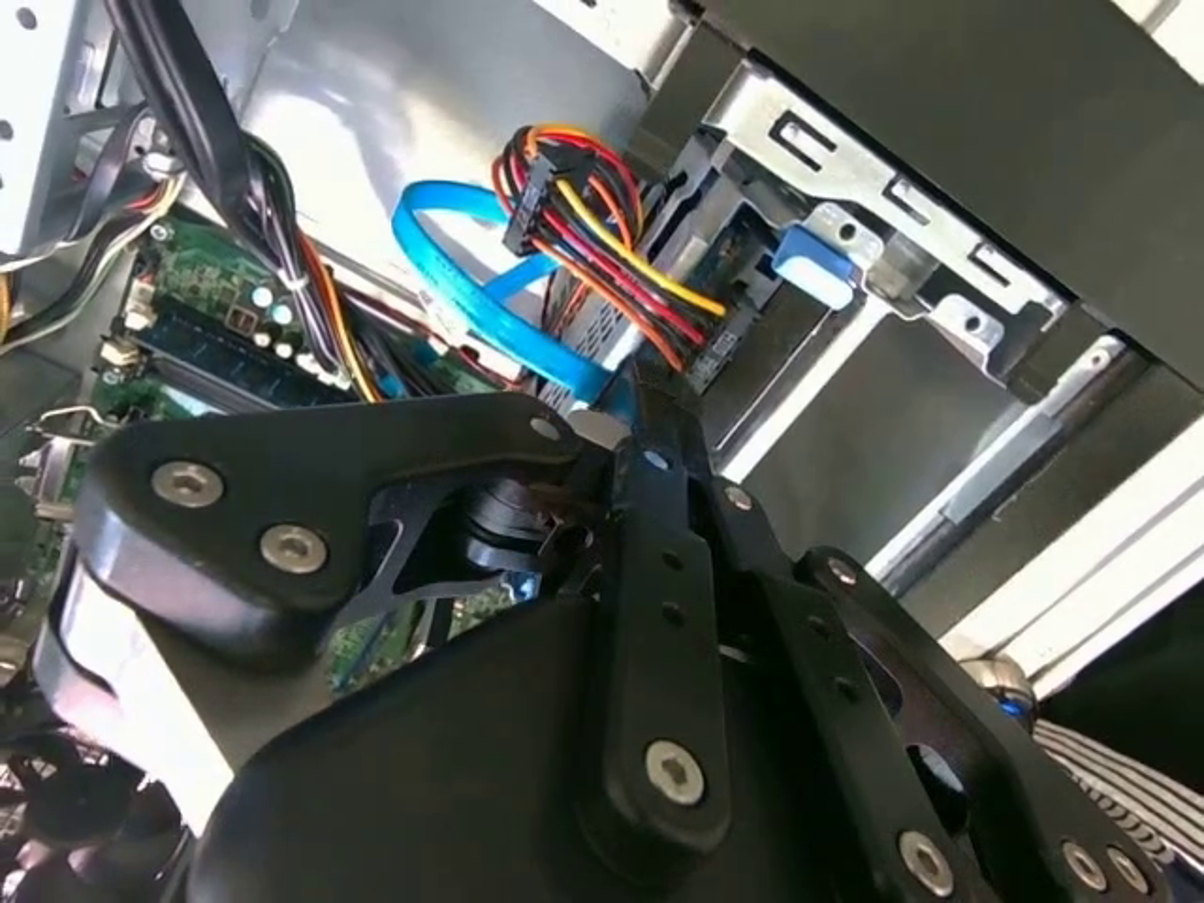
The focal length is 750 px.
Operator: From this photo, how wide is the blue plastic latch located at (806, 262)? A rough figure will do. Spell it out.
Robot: one centimetre
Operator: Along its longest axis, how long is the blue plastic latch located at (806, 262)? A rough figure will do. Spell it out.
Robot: two centimetres
